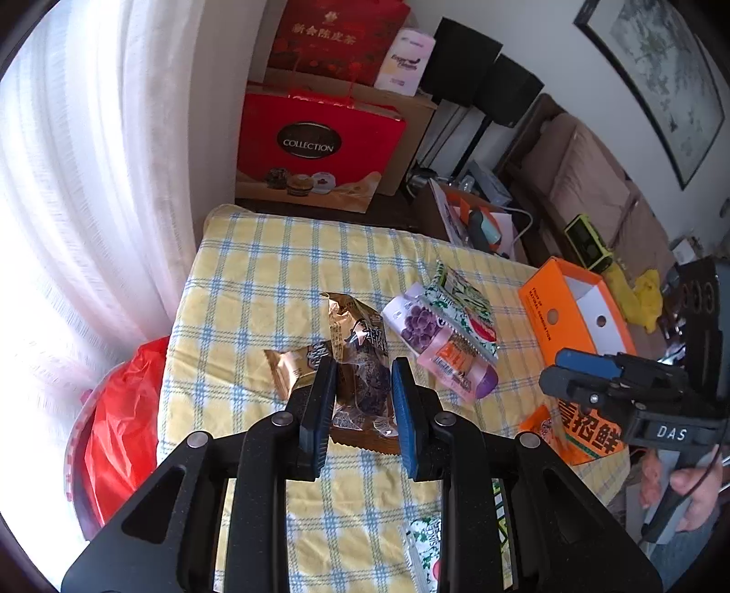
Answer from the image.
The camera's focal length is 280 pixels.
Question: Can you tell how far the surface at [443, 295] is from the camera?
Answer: about 204 millimeters

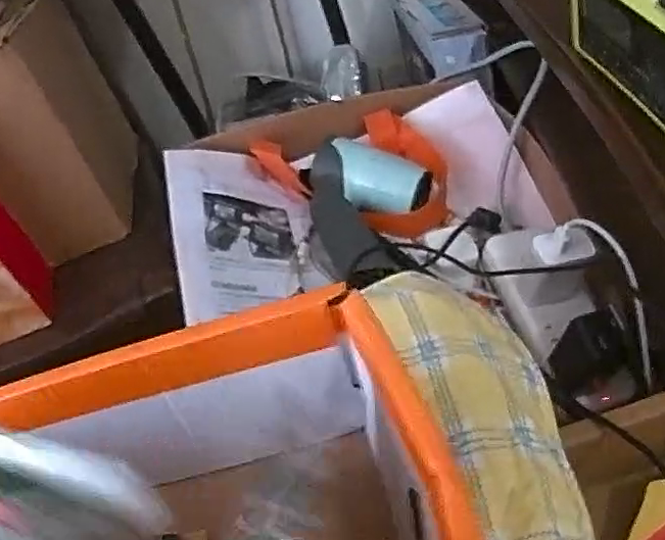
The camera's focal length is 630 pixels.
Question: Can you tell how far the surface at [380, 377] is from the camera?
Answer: about 177 millimeters

